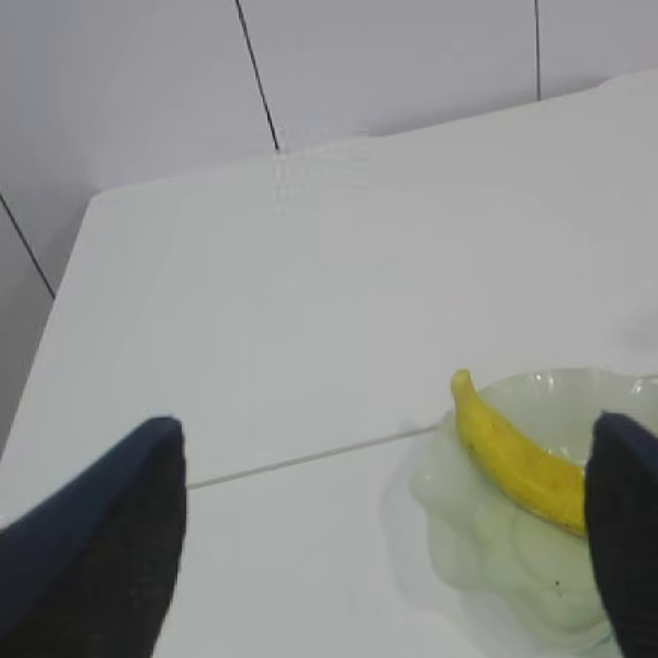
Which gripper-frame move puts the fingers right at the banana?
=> 4.6 inches right, 9.8 inches down, 12.9 inches forward
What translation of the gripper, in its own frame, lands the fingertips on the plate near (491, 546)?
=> 3.1 inches right, 11.3 inches down, 12.2 inches forward
